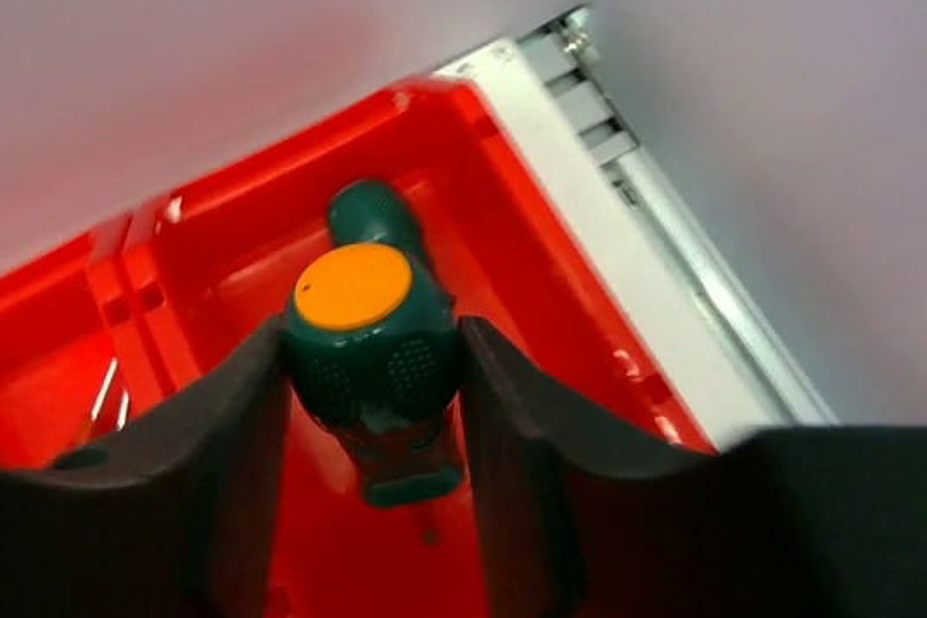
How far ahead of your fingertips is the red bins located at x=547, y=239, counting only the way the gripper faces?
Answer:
Approximately 45 mm
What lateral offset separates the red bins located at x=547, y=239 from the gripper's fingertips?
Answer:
Right by 50 mm
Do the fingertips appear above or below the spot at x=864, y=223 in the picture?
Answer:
Below
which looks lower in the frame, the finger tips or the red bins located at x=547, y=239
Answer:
The finger tips
